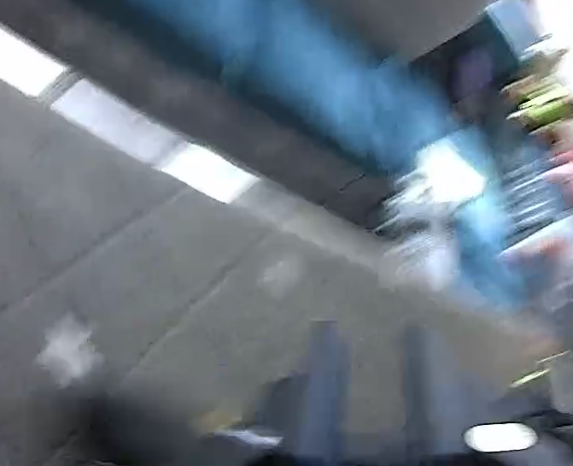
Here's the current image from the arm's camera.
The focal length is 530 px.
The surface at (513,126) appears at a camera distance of 215.1 centimetres.
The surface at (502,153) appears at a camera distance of 213.8 centimetres.
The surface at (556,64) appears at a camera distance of 221.6 centimetres.
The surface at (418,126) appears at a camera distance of 171.7 centimetres.
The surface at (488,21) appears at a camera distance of 203.5 centimetres.
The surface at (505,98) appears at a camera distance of 224.8 centimetres.
